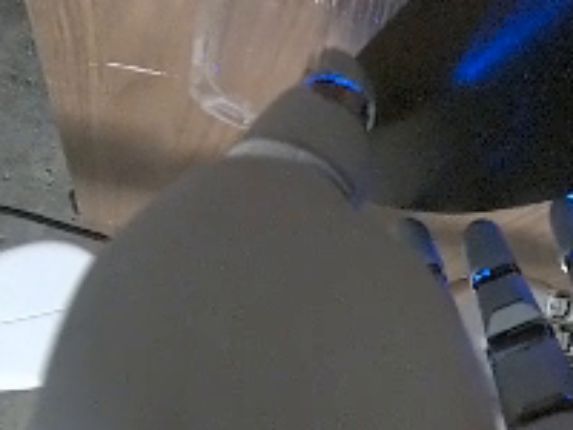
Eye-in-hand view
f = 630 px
Do you think the spot at 204,10 or the spot at 130,78 is closer to the camera? Use a full sentence.
Answer: Measured from the camera, the closer of the spot at 204,10 and the spot at 130,78 is the spot at 204,10.
Looking at this photo, what's the depth of the spot at 116,41? Round it. Use a full sentence.
Answer: From the lens, the spot at 116,41 is about 27 centimeters away.
Which is at a greater distance from the camera, the spot at 41,285 or the spot at 247,44? Use a full sentence.
Answer: Of the spot at 41,285 and the spot at 247,44, the one with the larger depth is the spot at 41,285.
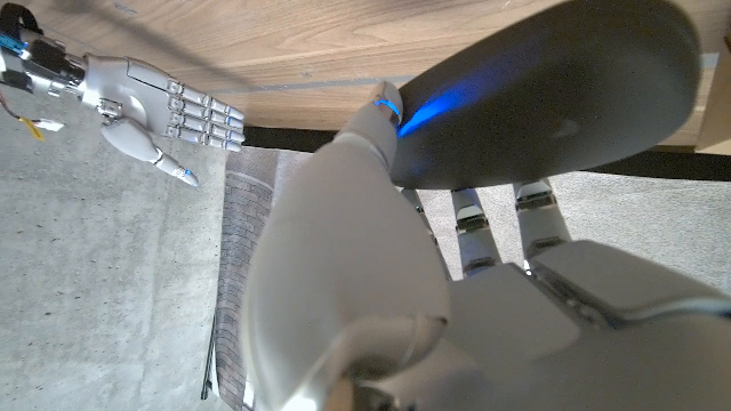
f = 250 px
Do you think the spot at 105,259 or the spot at 149,355 is closer to the camera? Use a full sentence.
Answer: Measured from the camera, the closer of the spot at 105,259 and the spot at 149,355 is the spot at 105,259.
Looking at this photo, what's the depth of the spot at 240,277? Round it. Use a full sentence.
Answer: From the lens, the spot at 240,277 is about 84 centimeters away.
Which is at a greater distance from the camera, the spot at 125,343 or the spot at 83,134? Use a full sentence.
Answer: Of the spot at 125,343 and the spot at 83,134, the one with the larger depth is the spot at 125,343.
